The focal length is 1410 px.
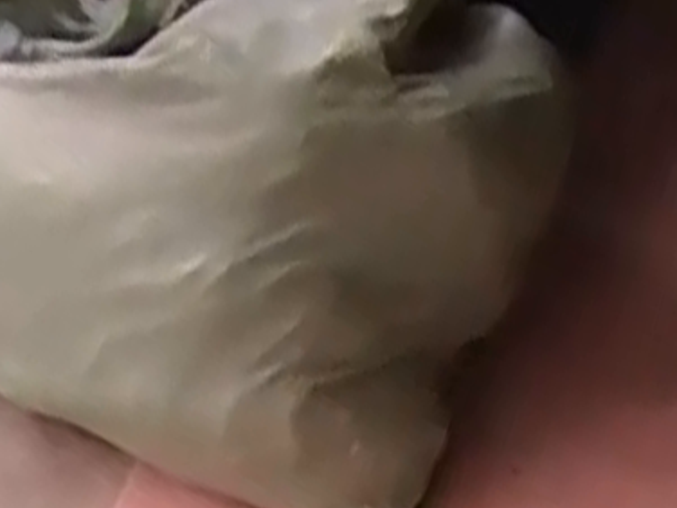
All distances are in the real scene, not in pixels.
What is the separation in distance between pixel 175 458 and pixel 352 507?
0.494ft

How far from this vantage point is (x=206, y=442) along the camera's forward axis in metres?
1.137

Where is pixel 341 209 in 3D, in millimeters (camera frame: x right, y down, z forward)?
(3, -37, 1199)

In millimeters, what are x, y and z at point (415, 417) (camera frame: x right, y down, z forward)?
(69, 147, 1275)

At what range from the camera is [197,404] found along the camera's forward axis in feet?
3.730

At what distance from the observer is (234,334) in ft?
3.717

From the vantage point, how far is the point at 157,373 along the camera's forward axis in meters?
1.137

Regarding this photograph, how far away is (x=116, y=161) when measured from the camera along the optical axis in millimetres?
1152

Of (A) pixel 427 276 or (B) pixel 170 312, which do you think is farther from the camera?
(A) pixel 427 276

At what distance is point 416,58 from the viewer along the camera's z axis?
47.02 inches

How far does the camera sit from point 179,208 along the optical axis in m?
1.151

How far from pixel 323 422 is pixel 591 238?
35.2cm

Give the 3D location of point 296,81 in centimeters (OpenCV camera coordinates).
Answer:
(-3.2, -13.4, 112.7)

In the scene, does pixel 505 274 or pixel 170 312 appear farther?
pixel 505 274

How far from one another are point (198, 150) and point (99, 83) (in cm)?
10.8

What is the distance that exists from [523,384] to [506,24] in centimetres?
33.6

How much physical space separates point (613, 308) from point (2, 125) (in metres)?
0.568

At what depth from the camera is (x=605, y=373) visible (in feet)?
4.340

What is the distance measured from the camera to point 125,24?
1.323 meters

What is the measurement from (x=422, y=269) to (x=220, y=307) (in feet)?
0.656
